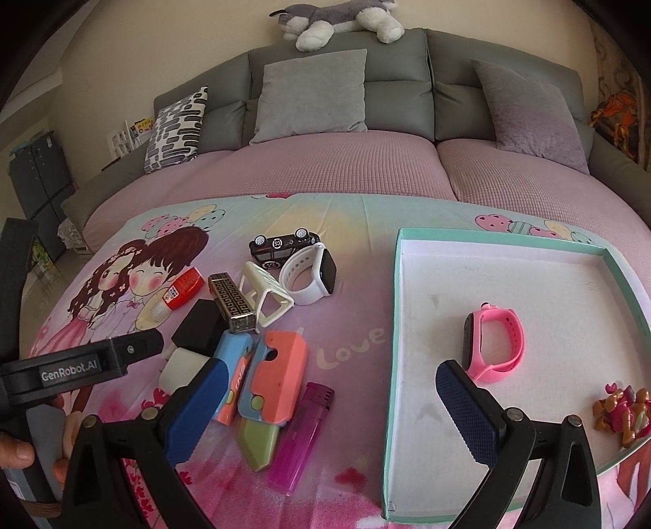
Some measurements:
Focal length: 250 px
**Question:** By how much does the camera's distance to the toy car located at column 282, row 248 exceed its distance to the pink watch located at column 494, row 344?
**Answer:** Approximately 8.6cm.

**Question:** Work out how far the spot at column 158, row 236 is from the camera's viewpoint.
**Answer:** Approximately 35.8cm.

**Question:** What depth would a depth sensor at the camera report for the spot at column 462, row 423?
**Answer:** Approximately 7.6cm.

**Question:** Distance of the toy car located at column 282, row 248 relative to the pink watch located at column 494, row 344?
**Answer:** Approximately 21.1cm.

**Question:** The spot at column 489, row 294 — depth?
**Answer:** Approximately 19.4cm.

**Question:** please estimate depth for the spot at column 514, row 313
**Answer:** Approximately 15.7cm.

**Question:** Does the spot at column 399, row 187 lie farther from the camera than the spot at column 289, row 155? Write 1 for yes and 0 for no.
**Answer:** 0

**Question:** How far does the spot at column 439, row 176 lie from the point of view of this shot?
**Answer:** Approximately 44.3cm.

